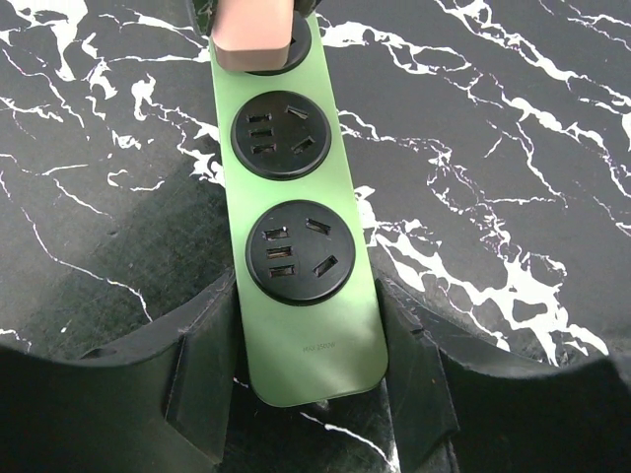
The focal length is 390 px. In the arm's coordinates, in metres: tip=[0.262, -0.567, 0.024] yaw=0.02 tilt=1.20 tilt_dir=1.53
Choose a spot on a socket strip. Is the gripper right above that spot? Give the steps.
Socket strip: at (318, 352)
Going straight down, the gripper lands at: (312, 289)
Gap right in the picture ≈ 0.000 m
Gap up in the picture ≈ -0.025 m
Picture right, in the arm's axes = (cos(yaw), sin(yaw)) = (cos(0.02), sin(0.02)) = (1.000, 0.020)
Picture up, in the arm's axes = (-sin(yaw), cos(yaw)) = (-0.020, 1.000)
Move = gap right × picture right + gap up × picture up = 0.000 × (1.000, 0.020) + (-0.025) × (-0.020, 1.000) = (0.001, -0.025) m
Target = tip + move = (0.262, -0.567) + (0.001, -0.025) = (0.263, -0.592) m
Length of the move = √(0.001² + (-0.025)²) = 0.025 m
Lined up (within 0.02 m)? 0.025 ≥ 0.02, so no
